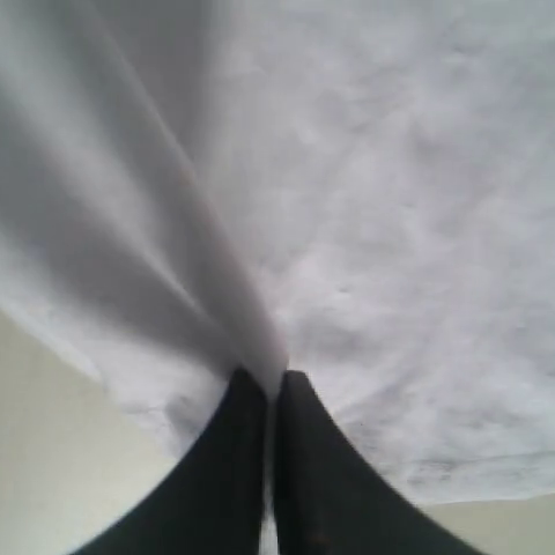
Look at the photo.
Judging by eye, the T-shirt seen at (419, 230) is 0.176 m from the camera.
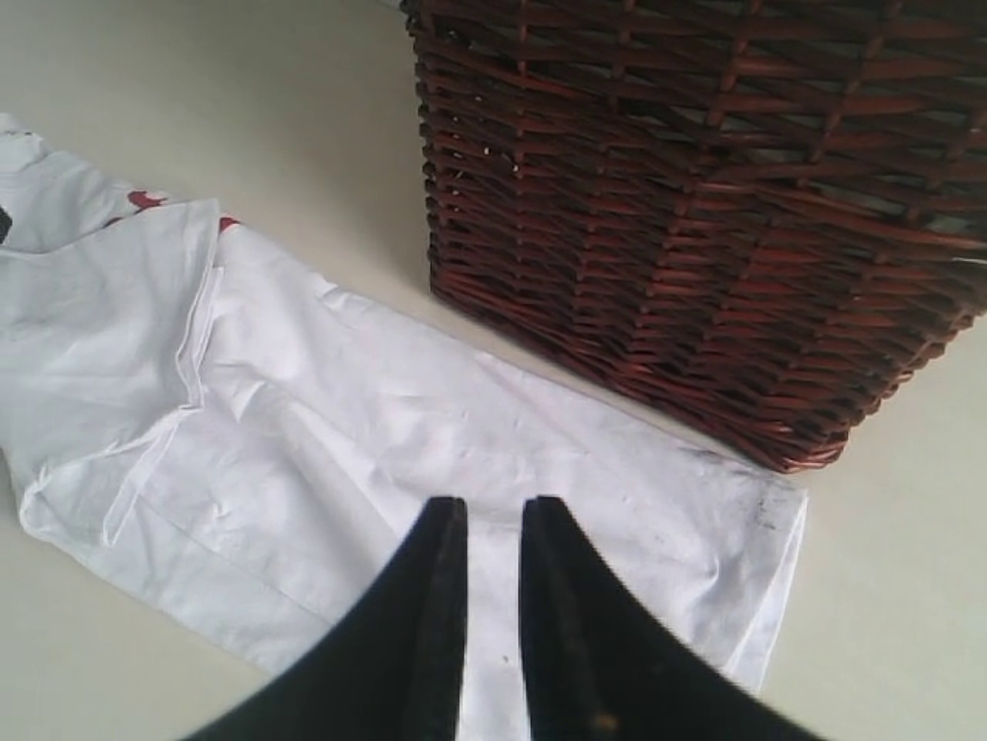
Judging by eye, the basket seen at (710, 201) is 0.320 m from the camera.
